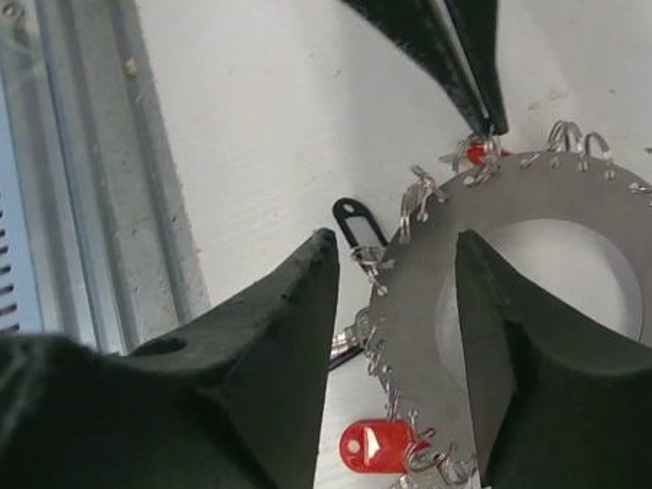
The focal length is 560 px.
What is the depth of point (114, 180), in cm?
30.7
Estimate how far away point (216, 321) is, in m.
0.085
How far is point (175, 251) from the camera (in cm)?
29.3
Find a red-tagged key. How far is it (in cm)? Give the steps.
Location: (373, 444)
Edge pixels: (375, 420), (375, 472)
Size in the image = 472 - 420 = 52 px
Real size ≈ 2.2 cm
Distance from the camera = focal length * real size / size in the image = 560 * 2.2 / 52 = 23.7 cm
